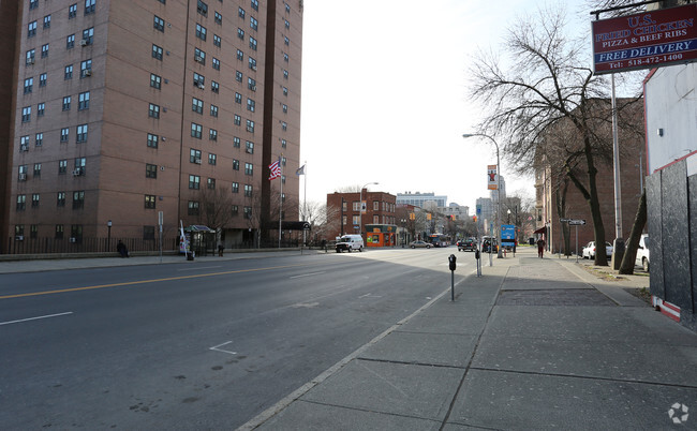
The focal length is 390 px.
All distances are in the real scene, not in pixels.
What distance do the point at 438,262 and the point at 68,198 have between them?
33.2 meters

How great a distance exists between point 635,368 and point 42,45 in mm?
52427

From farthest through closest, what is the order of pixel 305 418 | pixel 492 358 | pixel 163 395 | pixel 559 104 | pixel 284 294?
pixel 559 104 → pixel 284 294 → pixel 492 358 → pixel 163 395 → pixel 305 418

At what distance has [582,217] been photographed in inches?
1699

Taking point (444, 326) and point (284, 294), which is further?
point (284, 294)

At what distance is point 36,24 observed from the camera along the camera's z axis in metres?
40.0

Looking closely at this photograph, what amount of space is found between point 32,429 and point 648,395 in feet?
18.9

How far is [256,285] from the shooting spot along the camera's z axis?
13094 mm

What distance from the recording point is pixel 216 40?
1785 inches

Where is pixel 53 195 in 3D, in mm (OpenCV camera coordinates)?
(-27984, -1879, 36844)

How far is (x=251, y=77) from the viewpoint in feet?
168

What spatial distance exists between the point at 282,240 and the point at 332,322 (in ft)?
143

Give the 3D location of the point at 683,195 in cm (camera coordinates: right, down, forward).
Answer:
(594, -35, 689)

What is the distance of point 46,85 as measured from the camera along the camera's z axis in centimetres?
3831

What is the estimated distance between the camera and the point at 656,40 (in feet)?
21.4

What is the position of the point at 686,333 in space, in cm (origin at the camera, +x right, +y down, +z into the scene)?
(539, 189, 619)

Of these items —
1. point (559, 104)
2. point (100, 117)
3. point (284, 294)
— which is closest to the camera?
point (284, 294)

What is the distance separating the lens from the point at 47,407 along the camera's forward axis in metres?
3.77

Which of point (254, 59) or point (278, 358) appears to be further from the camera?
point (254, 59)

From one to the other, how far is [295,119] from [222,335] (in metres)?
57.5

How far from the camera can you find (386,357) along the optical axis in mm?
5254

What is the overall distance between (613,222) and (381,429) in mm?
46936

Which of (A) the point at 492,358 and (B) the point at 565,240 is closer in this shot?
(A) the point at 492,358
